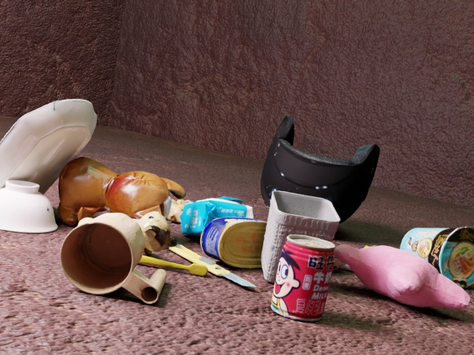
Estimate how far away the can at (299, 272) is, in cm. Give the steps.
Edges: (311, 236), (294, 319)
Physical span parallel to the image plane ≈ 10.5 cm
Apparent span = √((311 - 294)² + (319 - 236)²) = 85 px
Focal length ≈ 620 px
Depth = focal length · physical span / apparent span = 620 · 10.5 / 85 = 76.6 cm
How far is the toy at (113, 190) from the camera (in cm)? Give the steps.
Edges: (59, 202), (184, 189)
Physical span parallel to the image plane ≈ 20.5 cm
Apparent span = √((184 - 59)² + (202 - 189)²) = 126 px
Depth = focal length · physical span / apparent span = 620 · 20.5 / 126 = 100.9 cm
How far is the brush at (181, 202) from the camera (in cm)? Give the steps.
Edges: (169, 207), (240, 203)
Physical span parallel to the image plane ≈ 14.7 cm
Apparent span = √((240 - 169)² + (207 - 203)²) = 71 px
Depth = focal length · physical span / apparent span = 620 · 14.7 / 71 = 128.4 cm
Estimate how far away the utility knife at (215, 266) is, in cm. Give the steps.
Edges: (174, 246), (252, 289)
Physical span parallel to the image plane ≈ 13.0 cm
Apparent span = √((252 - 174)² + (289 - 246)²) = 89 px
Depth = focal length · physical span / apparent span = 620 · 13.0 / 89 = 90.6 cm
